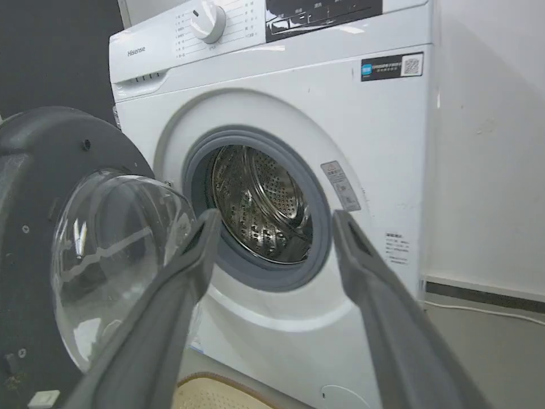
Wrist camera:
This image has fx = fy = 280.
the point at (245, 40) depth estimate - 0.391 m
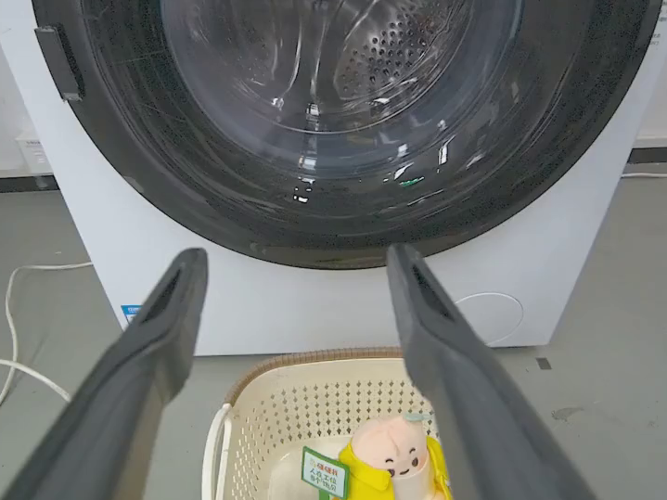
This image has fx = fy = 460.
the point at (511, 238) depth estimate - 0.537 m
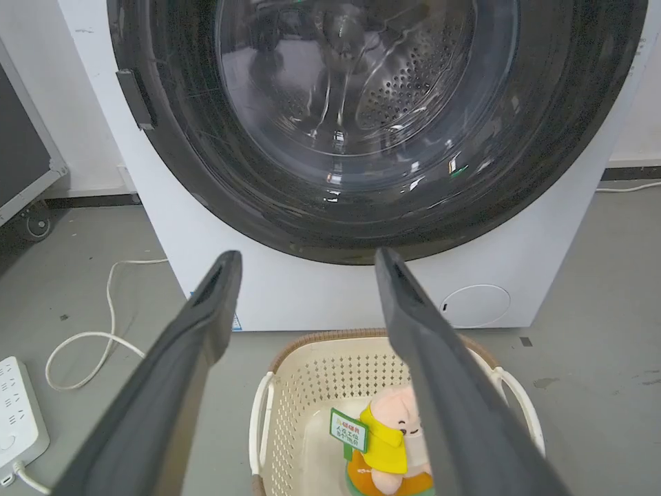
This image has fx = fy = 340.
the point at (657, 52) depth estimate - 0.781 m
